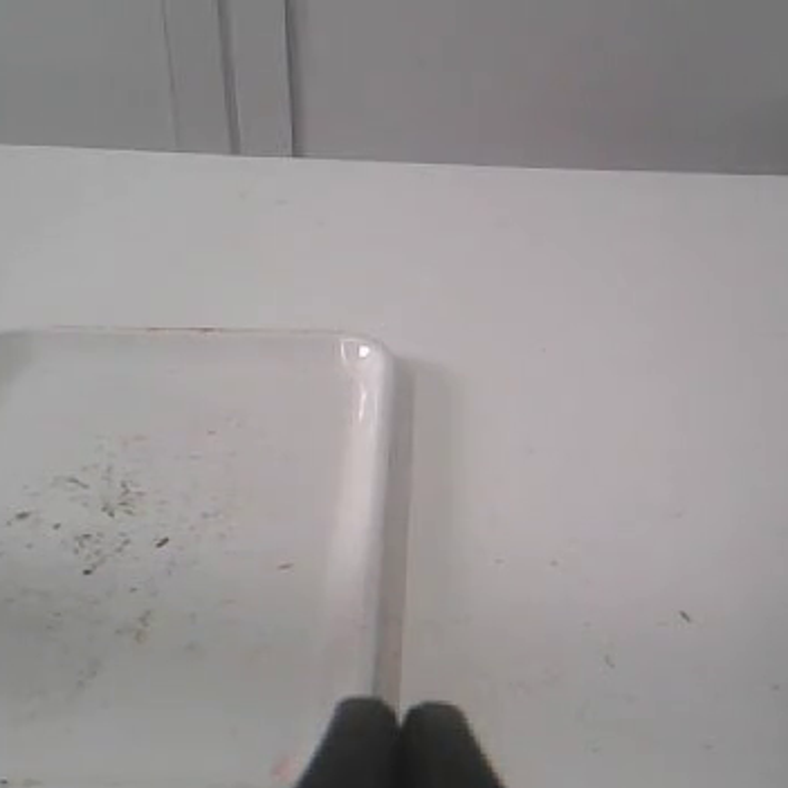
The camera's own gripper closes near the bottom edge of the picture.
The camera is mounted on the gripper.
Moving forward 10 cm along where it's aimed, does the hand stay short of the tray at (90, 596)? Yes
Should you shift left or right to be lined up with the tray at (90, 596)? Left
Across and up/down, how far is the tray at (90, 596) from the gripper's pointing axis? 10.1 cm left, 9.2 cm down
